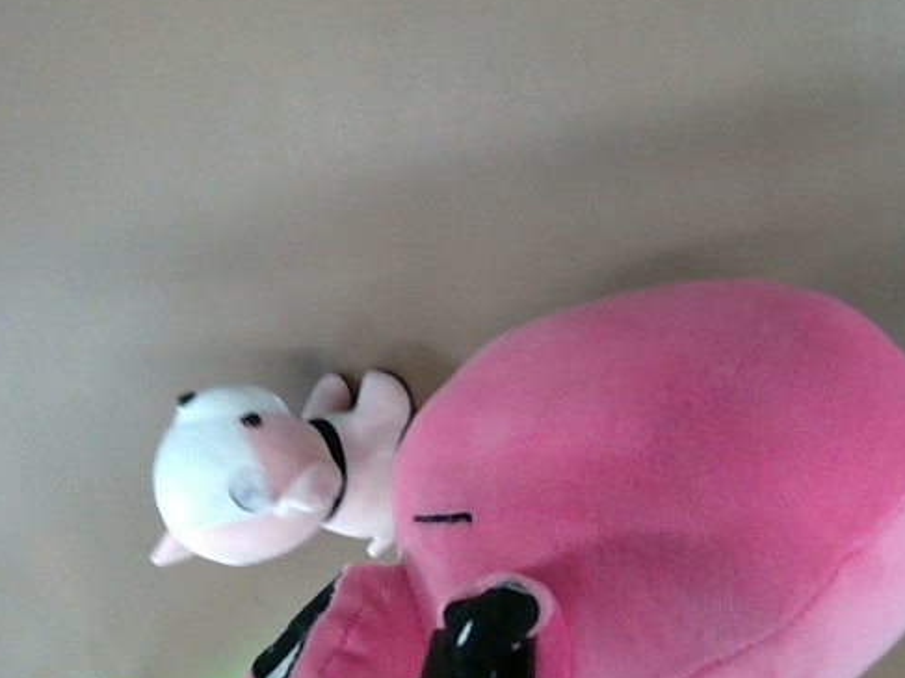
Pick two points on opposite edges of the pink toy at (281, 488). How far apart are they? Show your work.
Physical size: about 9.6 cm
Endpoints: (276, 396), (285, 550)
Apparent size = sqrt((285 - 276)^2 + (550 - 396)^2) = 154 px
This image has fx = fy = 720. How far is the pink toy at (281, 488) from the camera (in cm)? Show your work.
Distance = focal length * physical size / apparent size = 720 * 9.6 / 154 = 44.9 cm
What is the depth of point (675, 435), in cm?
18.5
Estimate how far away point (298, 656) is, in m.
0.171
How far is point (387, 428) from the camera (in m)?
0.504
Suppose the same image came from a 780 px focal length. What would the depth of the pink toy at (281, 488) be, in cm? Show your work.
Distance = focal length * physical size / apparent size = 780 * 9.6 / 154 = 48.6 cm
